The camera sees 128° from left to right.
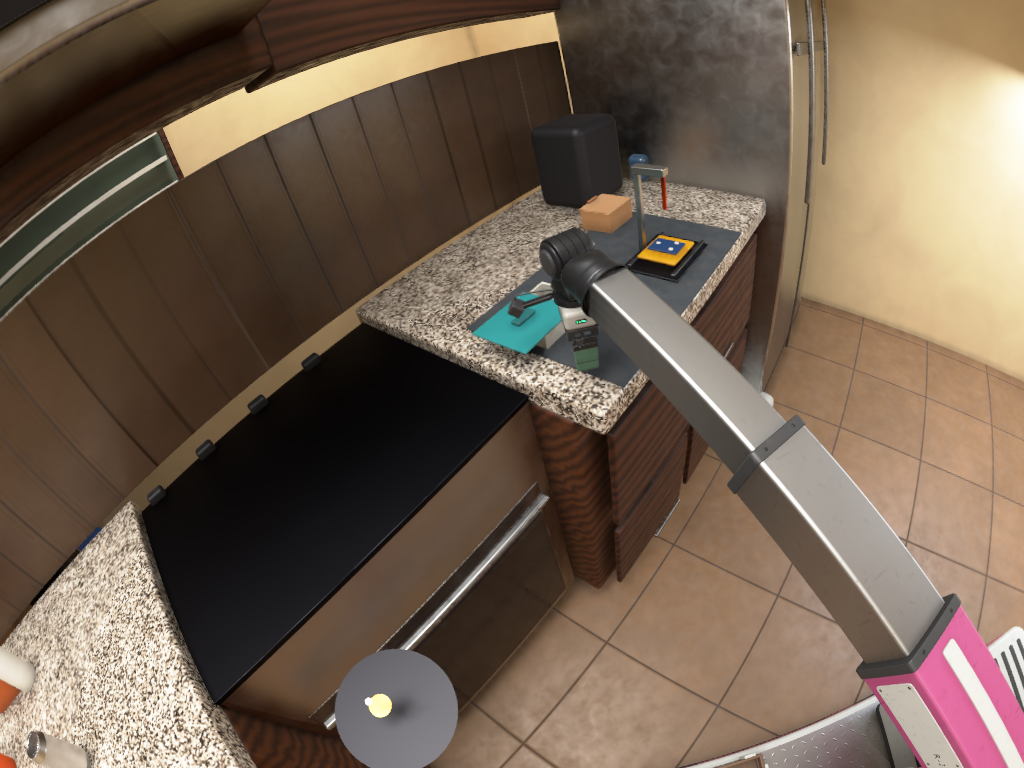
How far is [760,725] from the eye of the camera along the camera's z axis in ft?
3.104

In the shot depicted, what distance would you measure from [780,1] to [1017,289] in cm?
192.9

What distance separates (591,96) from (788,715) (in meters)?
2.136

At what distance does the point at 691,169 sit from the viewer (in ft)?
4.439

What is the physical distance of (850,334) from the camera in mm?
1987

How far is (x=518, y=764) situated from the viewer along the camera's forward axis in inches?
40.76

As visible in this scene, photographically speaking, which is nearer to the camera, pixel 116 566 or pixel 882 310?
pixel 116 566

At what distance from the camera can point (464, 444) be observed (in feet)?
2.665

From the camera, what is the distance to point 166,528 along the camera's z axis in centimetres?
79.4

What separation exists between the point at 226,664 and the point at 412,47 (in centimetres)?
307.2

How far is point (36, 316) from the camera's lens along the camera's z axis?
1.876 feet

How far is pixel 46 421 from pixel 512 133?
160.3cm

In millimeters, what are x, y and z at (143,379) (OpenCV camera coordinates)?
(-845, -10, 815)

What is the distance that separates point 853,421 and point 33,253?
367.0 cm

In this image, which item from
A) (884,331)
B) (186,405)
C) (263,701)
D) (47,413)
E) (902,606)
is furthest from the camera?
(884,331)

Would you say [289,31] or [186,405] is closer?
[289,31]

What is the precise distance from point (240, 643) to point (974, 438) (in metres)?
2.687

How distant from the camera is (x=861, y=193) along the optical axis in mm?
1672

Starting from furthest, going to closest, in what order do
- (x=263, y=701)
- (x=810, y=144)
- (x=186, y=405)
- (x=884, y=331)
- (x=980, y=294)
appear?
(x=884, y=331), (x=980, y=294), (x=810, y=144), (x=186, y=405), (x=263, y=701)

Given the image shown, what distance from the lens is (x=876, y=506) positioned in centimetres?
132.2

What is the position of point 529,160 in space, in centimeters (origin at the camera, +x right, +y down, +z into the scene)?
(6.3, -81.0, 152.7)

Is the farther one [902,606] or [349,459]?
[349,459]

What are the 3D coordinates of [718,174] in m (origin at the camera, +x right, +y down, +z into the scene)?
(0.681, -0.691, 1.298)
